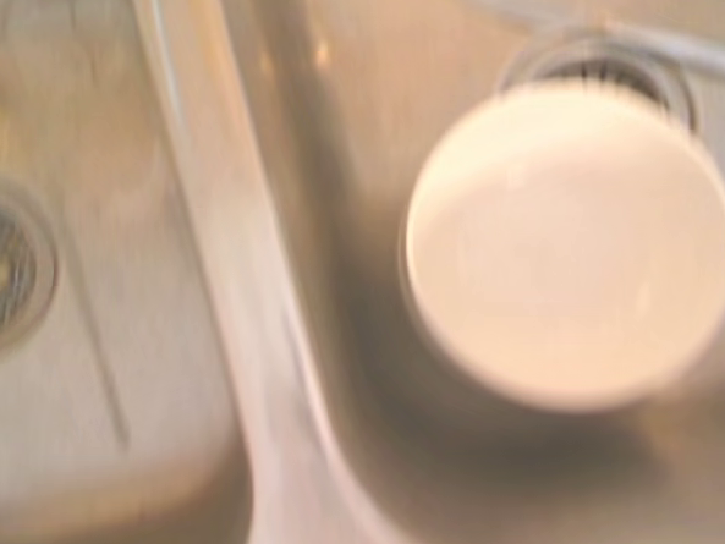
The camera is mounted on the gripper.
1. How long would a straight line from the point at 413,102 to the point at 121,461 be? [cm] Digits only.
27.4
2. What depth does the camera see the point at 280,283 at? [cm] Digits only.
24.5
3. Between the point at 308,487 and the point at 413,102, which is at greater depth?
point at 413,102
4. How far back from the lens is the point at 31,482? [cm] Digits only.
44.0
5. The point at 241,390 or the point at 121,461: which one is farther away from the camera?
point at 121,461
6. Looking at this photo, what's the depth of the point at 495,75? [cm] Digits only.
43.4
